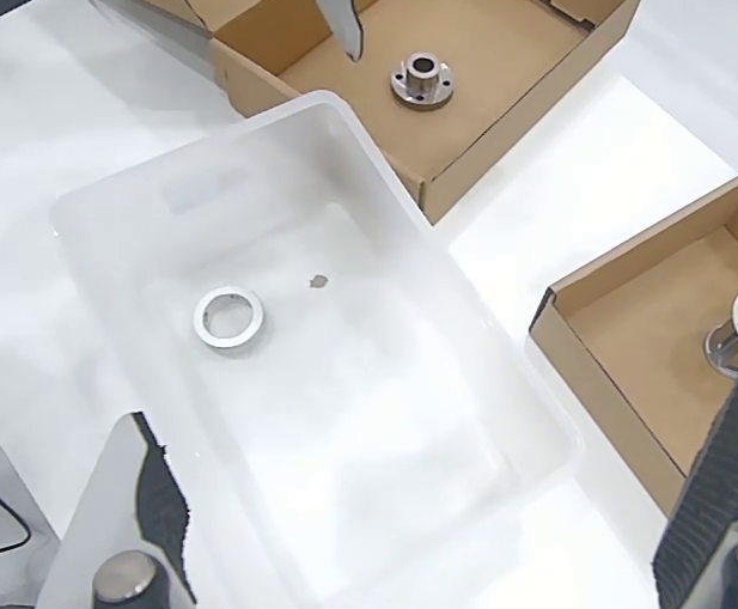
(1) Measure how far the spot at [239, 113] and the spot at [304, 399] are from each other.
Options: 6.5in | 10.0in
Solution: 10.0in
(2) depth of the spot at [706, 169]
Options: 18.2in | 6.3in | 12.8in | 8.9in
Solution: 18.2in
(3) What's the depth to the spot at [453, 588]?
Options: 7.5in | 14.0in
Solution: 14.0in
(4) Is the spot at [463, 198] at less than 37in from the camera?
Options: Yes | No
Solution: Yes
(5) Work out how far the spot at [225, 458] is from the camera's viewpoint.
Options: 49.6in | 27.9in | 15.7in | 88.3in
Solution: 15.7in
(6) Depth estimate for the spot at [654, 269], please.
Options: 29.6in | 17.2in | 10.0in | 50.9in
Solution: 17.2in
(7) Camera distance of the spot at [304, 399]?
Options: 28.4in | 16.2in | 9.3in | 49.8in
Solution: 16.2in
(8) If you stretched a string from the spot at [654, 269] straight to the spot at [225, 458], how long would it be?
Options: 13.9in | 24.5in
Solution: 13.9in
